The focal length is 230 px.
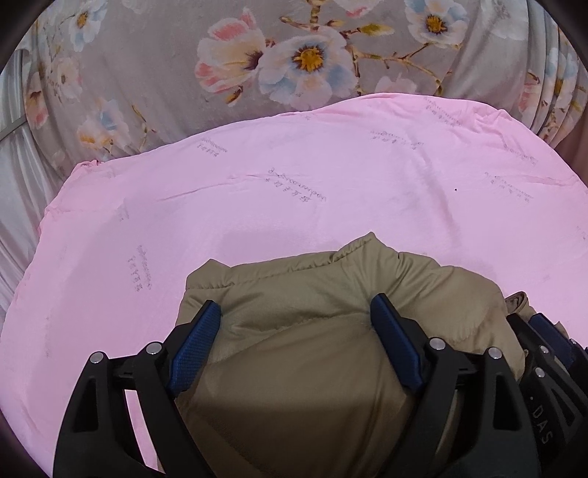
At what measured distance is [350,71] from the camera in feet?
1.29

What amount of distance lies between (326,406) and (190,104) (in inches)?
24.04

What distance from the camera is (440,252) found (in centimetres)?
17.4

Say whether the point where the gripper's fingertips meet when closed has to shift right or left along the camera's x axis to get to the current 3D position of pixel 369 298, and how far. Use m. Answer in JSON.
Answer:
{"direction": "right", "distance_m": 0.041}

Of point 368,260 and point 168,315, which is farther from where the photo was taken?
point 168,315

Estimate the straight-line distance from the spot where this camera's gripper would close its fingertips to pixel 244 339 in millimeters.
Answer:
39

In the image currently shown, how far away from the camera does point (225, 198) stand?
0.30 m

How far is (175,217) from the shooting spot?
0.971 ft

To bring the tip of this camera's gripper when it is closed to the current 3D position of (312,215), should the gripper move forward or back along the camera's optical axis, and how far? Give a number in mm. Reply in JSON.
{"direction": "forward", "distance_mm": 112}

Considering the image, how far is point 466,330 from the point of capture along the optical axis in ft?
0.27

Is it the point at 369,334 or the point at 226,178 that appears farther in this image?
the point at 226,178

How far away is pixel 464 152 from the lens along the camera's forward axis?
11.50 inches

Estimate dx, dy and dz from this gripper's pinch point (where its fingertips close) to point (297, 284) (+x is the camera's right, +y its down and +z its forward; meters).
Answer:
(0.002, -0.011, -0.015)

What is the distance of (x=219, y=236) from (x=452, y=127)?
502mm

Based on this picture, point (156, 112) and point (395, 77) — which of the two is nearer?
point (395, 77)

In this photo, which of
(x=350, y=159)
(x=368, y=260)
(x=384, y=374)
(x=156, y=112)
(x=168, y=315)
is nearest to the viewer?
(x=384, y=374)

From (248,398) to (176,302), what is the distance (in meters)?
0.14

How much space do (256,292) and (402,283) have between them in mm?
79

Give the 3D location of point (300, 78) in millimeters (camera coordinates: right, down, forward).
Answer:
(13, -356, 415)

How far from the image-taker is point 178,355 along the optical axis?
2.62 inches

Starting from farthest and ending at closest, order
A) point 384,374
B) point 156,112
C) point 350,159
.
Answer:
point 156,112
point 350,159
point 384,374

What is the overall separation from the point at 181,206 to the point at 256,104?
0.32 m

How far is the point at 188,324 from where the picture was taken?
0.283ft

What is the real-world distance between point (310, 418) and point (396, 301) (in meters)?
0.07

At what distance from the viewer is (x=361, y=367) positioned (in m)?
0.09

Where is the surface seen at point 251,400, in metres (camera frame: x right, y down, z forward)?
(-0.020, 0.076, 0.084)

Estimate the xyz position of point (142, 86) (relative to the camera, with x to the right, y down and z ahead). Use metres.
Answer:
(-0.383, -0.379, 0.376)
